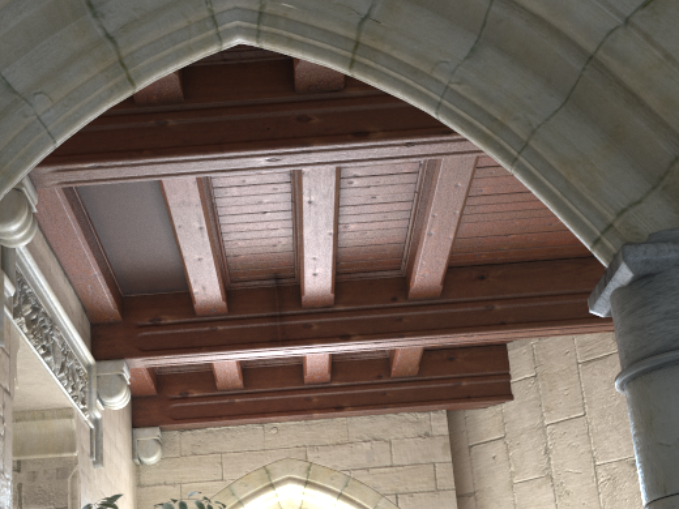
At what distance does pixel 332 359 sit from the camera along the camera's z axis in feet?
25.7

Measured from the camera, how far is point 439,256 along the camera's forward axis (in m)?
5.87

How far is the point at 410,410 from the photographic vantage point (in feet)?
25.5

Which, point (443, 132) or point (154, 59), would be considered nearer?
point (154, 59)

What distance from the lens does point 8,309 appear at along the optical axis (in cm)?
437

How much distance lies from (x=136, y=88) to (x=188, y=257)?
325 centimetres

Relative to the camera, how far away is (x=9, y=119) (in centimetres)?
224

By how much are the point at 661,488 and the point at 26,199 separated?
2820mm

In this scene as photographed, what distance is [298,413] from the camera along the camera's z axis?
25.2ft

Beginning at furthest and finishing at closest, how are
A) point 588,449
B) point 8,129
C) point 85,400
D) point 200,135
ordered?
point 588,449, point 85,400, point 200,135, point 8,129

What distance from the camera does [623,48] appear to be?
2137 mm

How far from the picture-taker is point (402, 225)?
592 centimetres

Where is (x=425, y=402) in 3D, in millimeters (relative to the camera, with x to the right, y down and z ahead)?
(573, 992, 7725)

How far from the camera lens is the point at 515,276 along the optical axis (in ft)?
21.3

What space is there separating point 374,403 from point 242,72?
3.83 meters

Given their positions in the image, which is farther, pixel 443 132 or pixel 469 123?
pixel 443 132

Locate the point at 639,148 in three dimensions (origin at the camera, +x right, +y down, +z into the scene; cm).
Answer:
(55, -19, 219)

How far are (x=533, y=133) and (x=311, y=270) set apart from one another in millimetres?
3690

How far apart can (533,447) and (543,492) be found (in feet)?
1.02

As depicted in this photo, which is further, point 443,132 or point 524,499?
point 524,499

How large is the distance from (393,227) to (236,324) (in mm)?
1066

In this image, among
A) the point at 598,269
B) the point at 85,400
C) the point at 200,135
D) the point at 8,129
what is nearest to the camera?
the point at 8,129

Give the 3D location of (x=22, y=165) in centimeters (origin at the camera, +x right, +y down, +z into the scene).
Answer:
(-63, -18, 229)
